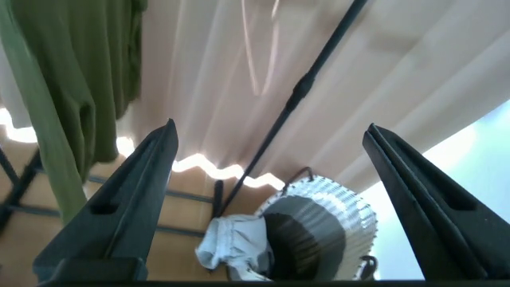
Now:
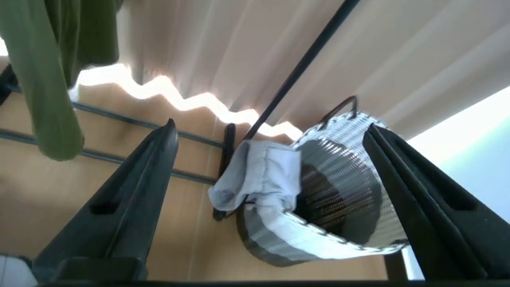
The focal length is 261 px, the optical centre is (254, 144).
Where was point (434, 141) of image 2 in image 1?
hidden
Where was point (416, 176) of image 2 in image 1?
on the gripper
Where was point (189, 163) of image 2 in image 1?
[183, 219]
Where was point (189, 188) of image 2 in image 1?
[184, 242]
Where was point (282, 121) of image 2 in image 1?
[264, 173]
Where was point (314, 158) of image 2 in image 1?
[289, 209]
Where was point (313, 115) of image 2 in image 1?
[290, 167]
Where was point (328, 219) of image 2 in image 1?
[307, 261]
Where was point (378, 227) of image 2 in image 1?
[342, 270]
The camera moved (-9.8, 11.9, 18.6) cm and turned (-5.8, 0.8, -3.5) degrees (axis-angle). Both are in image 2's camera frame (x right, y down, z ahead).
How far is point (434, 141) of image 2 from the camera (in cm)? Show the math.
Match in image 1: hidden, so can't triangulate
Depth by eye ≈ 107.7 cm
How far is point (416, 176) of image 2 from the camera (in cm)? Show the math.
Match in image 1: it moves with the camera, so can't triangulate
Depth by eye ≈ 12.7 cm
